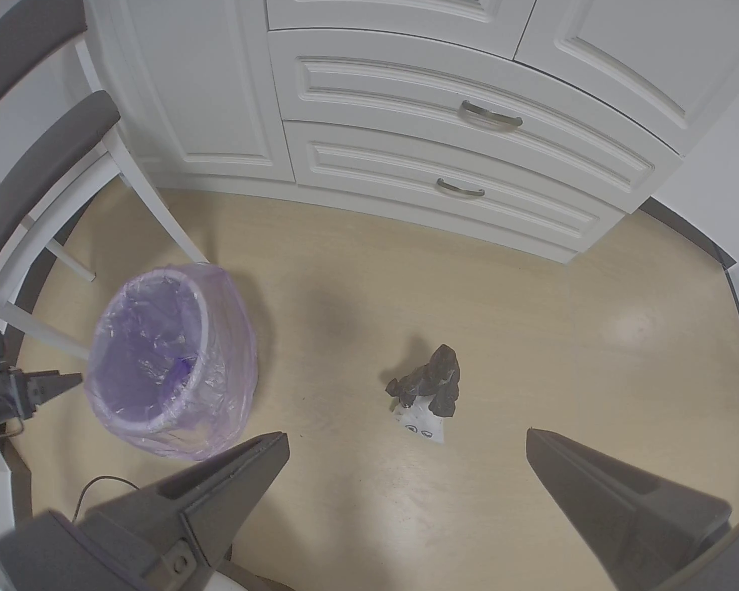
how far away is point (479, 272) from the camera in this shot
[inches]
roughly 24.8 in
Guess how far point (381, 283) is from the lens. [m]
roughly 0.611 m
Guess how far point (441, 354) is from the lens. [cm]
roughly 37.3 cm
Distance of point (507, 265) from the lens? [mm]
roughly 644 mm
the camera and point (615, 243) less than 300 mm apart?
no
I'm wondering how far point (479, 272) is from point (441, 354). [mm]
roughly 344 mm
